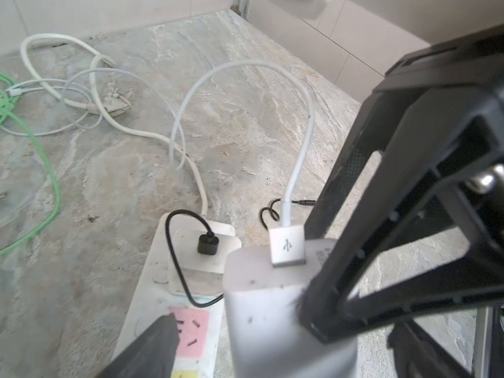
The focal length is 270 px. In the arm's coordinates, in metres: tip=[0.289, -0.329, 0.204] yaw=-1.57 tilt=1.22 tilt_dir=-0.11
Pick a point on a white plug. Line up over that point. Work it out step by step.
White plug: at (286, 237)
Spot straight below the gripper: (277, 330)
Gap right in the image ≈ -0.002 m
Gap up in the image ≈ 0.026 m
Image right, in the arm's axes = (cos(yaw), sin(yaw)) = (cos(-1.57), sin(-1.57)) = (0.001, -1.000)
Image up, in the arm's axes = (-sin(yaw), cos(yaw)) = (1.000, 0.001)
Move = gap right × image right + gap up × image up = -0.002 × (0.001, -1.000) + 0.026 × (1.000, 0.001) = (0.026, 0.002) m
New position = tip + move = (0.289, -0.329) + (0.026, 0.002) = (0.315, -0.327) m
Distance to move = √(0.026² + 0.002²) = 0.026 m
Lined up before moving (within 0.02 m)? 0.026 ≥ 0.02, so no
